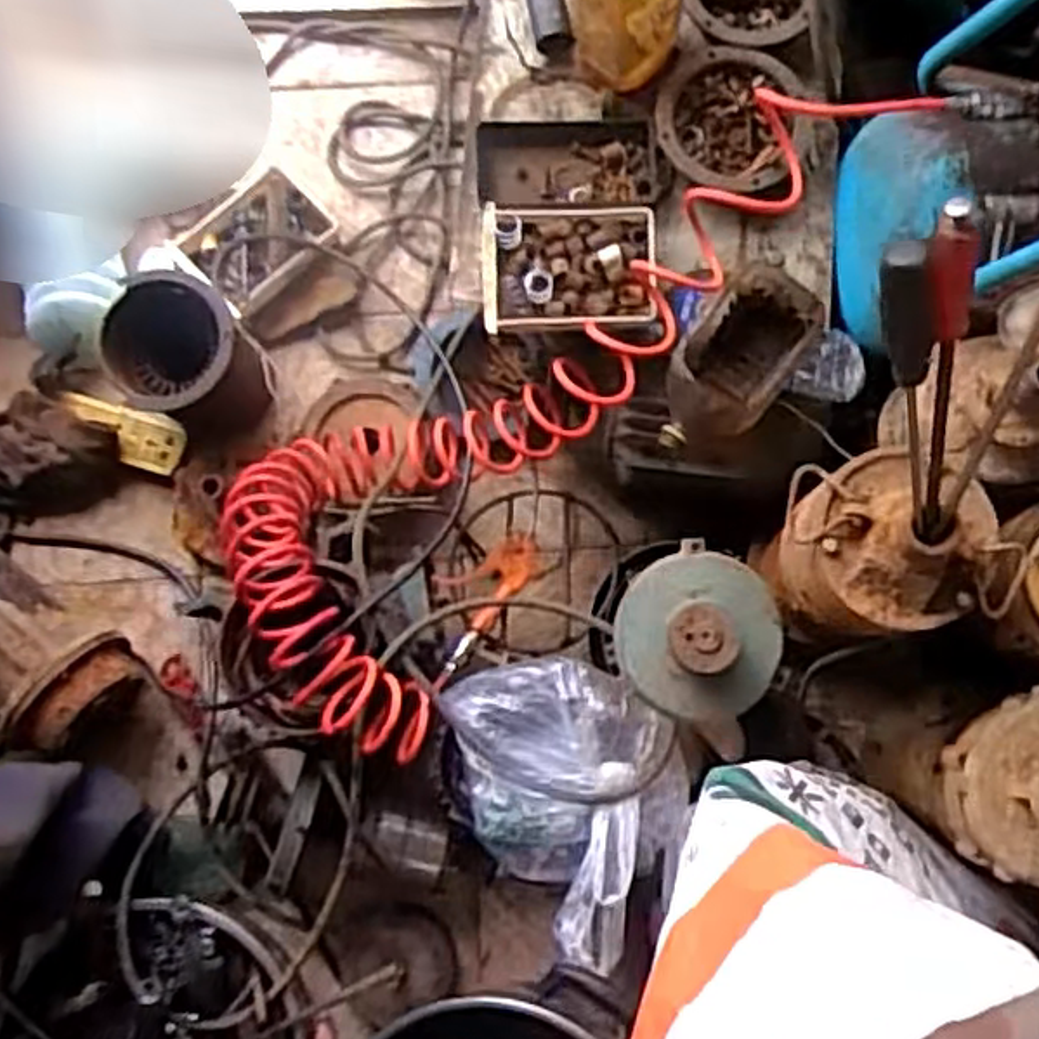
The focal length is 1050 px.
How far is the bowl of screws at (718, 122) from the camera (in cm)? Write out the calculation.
Edge pixels: (657, 93), (802, 93)
Real size ~ 14.7 cm
Apparent size = 802 - 657 = 145 px
Distance = focal length * real size / apparent size = 1050 * 14.7 / 145 = 106.4 cm
